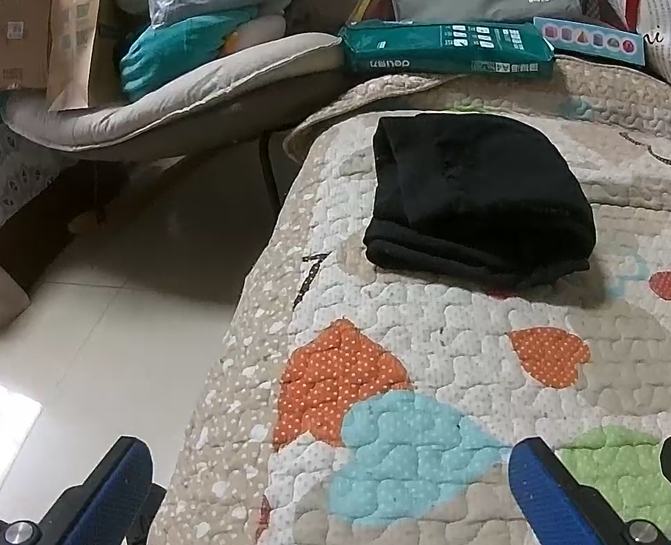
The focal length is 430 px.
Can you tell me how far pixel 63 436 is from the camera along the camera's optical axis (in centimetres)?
60.2

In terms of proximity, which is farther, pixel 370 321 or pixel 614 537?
pixel 370 321

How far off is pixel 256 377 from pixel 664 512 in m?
0.281

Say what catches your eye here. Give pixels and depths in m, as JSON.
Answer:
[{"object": "heart-patched quilt", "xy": [402, 541], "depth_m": 0.174}]

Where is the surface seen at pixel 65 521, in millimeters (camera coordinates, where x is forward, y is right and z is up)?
(63, -56, -50)

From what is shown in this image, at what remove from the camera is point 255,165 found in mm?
1281

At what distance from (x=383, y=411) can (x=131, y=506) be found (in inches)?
6.78

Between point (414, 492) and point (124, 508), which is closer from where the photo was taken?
point (124, 508)

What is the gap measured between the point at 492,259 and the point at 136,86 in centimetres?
63.5

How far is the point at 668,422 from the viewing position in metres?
0.201

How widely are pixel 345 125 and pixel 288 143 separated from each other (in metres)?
0.102

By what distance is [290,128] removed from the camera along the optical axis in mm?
639

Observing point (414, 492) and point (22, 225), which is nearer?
point (414, 492)

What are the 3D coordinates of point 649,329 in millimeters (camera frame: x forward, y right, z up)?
(264, 246, -38)

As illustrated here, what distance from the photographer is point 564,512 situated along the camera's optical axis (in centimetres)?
7.3

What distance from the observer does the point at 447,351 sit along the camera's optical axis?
0.863 feet

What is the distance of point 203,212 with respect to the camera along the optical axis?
3.625 ft

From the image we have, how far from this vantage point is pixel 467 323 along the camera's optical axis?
0.913ft
